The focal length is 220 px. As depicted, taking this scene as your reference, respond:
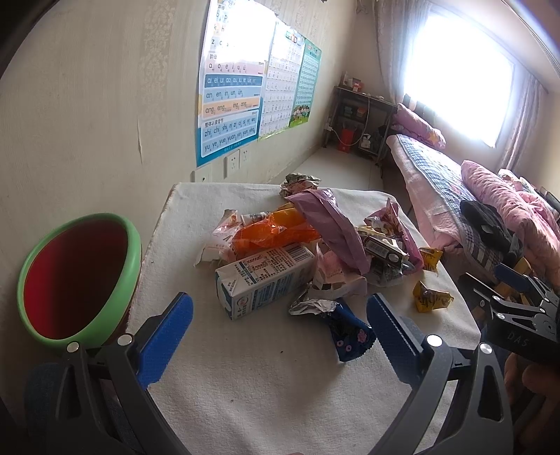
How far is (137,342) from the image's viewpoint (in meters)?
0.06

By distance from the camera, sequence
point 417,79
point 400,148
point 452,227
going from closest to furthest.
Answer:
point 452,227 < point 400,148 < point 417,79

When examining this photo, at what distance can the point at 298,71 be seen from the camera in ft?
3.06

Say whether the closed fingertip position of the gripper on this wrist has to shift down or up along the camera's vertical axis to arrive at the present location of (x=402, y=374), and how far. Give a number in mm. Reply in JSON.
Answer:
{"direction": "down", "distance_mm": 20}

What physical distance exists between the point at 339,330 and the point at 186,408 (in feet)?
0.60

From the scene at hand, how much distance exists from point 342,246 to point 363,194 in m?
0.32

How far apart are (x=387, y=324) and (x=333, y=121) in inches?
97.79

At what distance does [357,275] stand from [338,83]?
2.45m

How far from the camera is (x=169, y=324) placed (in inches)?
3.25

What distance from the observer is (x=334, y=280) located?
0.792 feet

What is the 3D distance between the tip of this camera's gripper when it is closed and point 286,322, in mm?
126

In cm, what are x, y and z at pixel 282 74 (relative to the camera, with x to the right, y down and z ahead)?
(0.8, -76.8, 80.4)

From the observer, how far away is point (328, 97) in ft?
5.78

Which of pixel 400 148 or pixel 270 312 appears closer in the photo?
pixel 270 312

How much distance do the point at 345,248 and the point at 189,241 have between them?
0.726ft

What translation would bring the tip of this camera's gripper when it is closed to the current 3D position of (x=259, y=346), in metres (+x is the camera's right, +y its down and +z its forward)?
(-0.023, 0.084, 0.080)

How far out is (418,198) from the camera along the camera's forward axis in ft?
2.33

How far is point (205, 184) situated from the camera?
0.43 metres

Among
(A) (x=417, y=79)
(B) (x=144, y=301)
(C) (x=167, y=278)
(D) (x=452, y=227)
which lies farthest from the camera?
(A) (x=417, y=79)

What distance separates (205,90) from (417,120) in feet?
6.69

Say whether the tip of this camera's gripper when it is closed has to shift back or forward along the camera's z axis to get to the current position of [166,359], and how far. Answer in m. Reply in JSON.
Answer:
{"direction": "back", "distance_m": 0.058}

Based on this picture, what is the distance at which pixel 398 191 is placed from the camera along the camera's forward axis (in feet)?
3.88

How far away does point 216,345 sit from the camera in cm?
20.1

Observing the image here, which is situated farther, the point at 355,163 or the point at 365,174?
the point at 355,163

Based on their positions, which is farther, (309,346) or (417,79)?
(417,79)

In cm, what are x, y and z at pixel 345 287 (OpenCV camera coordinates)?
(7.5, 5.9, 23.6)

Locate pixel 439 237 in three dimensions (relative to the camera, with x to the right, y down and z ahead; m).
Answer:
(0.429, 0.003, 0.467)
